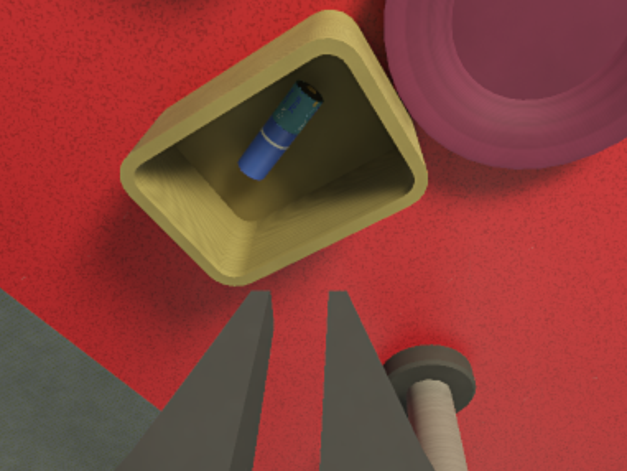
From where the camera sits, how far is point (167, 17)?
0.29 m

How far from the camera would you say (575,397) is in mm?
487

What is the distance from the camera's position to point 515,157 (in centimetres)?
31.0

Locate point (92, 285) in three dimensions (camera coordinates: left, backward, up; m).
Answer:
(0.182, -0.424, -0.040)

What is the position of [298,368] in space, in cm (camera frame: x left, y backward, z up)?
(1.3, -47.7, -12.4)

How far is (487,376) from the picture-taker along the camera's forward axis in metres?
0.47

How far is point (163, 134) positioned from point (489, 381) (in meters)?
0.39

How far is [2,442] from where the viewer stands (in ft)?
6.63

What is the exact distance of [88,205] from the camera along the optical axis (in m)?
0.38

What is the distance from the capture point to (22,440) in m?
2.01

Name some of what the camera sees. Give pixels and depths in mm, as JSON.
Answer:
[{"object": "bin", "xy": [311, 177], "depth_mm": 346}, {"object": "battery", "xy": [280, 130], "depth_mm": 304}]

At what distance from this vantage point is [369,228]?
1.229 feet
